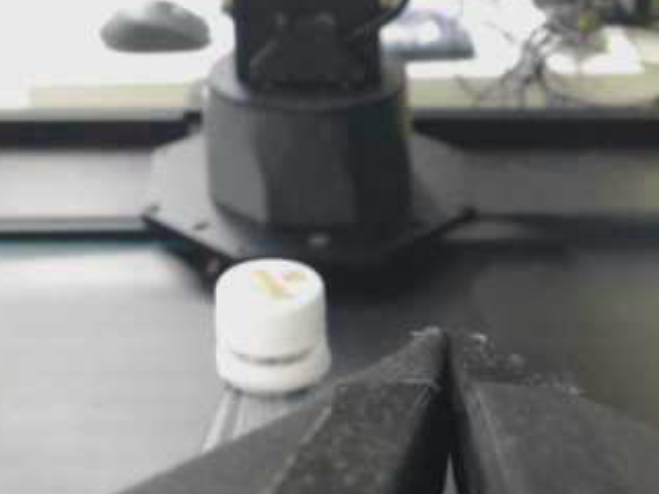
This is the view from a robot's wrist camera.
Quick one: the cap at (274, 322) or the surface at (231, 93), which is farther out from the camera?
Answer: surface at (231, 93)
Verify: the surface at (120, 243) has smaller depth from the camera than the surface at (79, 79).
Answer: Yes.
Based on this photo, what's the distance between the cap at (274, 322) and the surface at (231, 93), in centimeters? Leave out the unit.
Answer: 43.0
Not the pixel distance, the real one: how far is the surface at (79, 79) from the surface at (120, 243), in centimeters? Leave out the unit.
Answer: 32.4
